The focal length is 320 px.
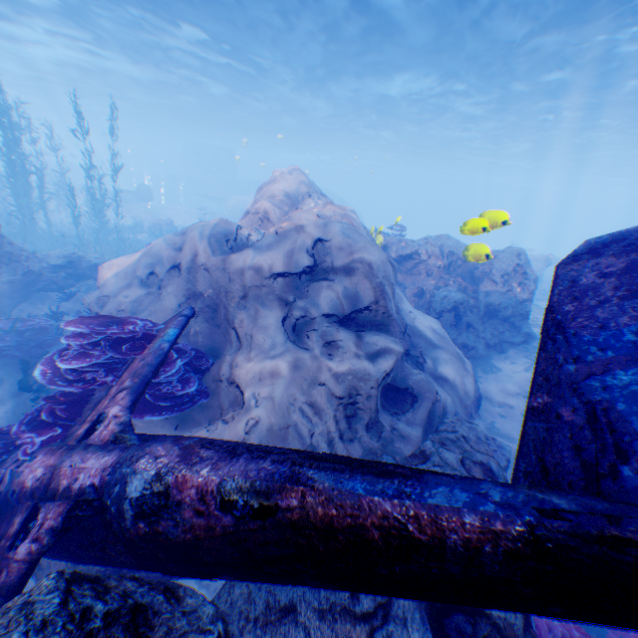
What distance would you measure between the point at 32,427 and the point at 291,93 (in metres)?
30.1

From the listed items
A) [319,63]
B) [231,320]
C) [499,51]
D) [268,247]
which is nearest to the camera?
[231,320]

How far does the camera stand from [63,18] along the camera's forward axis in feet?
59.9

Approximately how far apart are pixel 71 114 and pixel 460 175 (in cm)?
6715

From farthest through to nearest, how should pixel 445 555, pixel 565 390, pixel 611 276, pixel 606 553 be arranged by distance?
pixel 611 276 > pixel 565 390 > pixel 445 555 > pixel 606 553

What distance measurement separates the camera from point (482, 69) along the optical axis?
18.6 metres

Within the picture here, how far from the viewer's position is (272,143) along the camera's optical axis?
5131cm

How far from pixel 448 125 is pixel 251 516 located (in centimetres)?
3702

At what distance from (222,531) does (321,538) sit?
69 cm

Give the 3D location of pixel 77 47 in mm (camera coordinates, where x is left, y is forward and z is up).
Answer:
(16778, 22141, 18854)

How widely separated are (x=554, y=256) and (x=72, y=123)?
2902 inches

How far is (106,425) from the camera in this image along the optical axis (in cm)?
339

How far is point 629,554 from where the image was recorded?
108 centimetres

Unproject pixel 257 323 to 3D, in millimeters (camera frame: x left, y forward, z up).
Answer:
(1053, 5477, -77)

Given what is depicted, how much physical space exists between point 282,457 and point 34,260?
427 inches

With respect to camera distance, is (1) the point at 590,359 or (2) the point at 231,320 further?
(2) the point at 231,320

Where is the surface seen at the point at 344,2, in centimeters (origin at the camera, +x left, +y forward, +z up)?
(-111, 1397, 1386)

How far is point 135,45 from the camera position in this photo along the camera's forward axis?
20.8 meters

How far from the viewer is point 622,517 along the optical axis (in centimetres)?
112

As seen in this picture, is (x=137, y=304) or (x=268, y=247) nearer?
(x=268, y=247)

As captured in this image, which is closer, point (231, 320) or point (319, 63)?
point (231, 320)

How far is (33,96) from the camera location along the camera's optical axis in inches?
1497

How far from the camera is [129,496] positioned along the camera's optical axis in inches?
92.7
